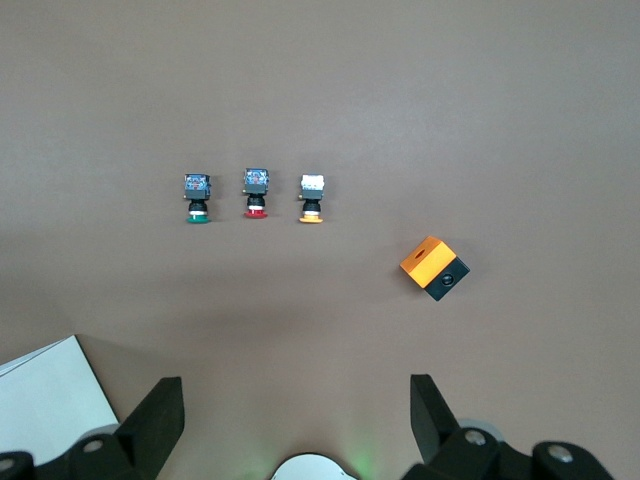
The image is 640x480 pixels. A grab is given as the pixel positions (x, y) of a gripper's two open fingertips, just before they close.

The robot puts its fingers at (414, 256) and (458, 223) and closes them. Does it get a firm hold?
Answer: No

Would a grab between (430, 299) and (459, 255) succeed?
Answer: Yes

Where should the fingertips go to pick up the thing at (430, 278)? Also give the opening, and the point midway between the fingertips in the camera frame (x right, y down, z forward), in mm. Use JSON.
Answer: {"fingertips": [[413, 285], [454, 250]], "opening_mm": 85, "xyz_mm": [179, 42, 621]}

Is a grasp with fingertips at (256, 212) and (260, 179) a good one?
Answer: No

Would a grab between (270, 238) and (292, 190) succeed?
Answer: No

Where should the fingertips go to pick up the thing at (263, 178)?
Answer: [[241, 191], [273, 193]]

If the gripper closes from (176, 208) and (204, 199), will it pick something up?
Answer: No

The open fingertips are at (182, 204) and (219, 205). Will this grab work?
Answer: Yes

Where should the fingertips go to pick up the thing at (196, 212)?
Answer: [[183, 197], [216, 200]]

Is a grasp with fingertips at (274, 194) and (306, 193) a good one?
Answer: No

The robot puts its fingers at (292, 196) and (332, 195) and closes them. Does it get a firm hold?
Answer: Yes

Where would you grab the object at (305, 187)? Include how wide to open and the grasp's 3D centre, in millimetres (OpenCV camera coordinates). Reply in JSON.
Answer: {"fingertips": [[296, 198], [328, 199]], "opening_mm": 53, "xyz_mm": [-17, -71, 644]}

